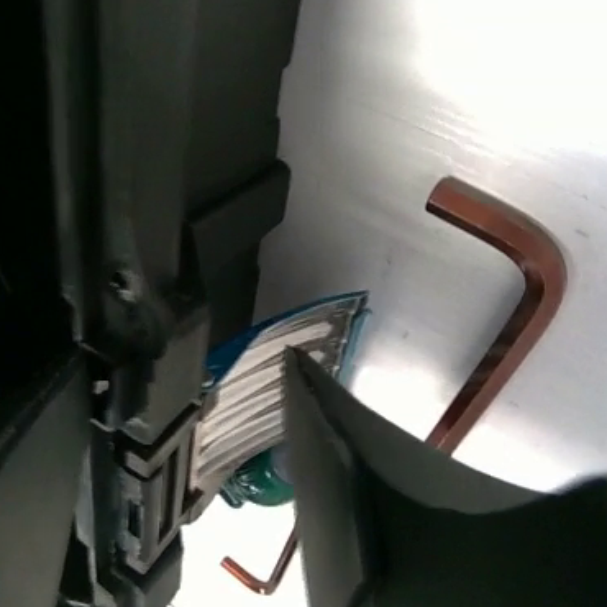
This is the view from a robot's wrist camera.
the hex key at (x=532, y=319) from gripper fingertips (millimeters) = 107
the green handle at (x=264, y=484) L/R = right
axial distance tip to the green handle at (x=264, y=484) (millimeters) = 26
